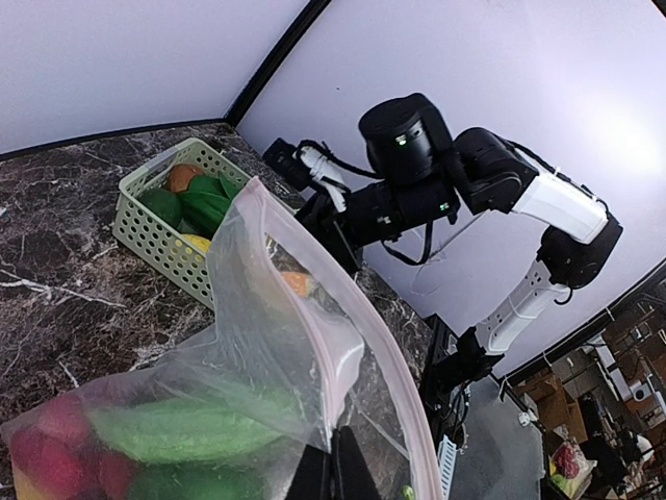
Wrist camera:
deeper object, the point at x=106, y=81 vs the point at x=440, y=379: The point at x=440, y=379.
real distance the point at x=449, y=105 to the point at x=106, y=81: 65.7 cm.
excess range of the point at x=374, y=90 relative to the point at x=127, y=186: 36.1 cm.
